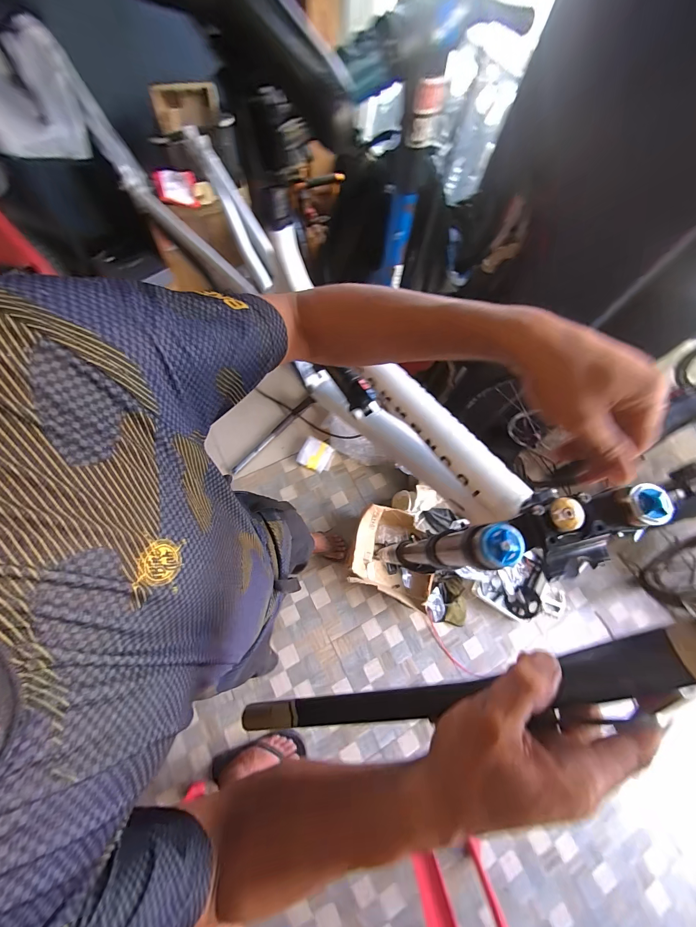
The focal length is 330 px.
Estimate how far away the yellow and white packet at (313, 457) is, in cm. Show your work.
Edge pixels: (300, 449), (331, 463)
Physical span ~ 16.1 cm
Span in the image = sqrt((331 - 300)**2 + (463 - 449)**2) = 34 px
Depth = focal length * physical span / span in the image = 330 * 16.1 / 34 = 156.3 cm
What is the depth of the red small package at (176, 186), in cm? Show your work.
Edge pixels: (152, 183), (196, 183)
Physical span ~ 17.5 cm
Span in the image = 196 - 152 = 44 px
Depth = focal length * physical span / span in the image = 330 * 17.5 / 44 = 131.2 cm
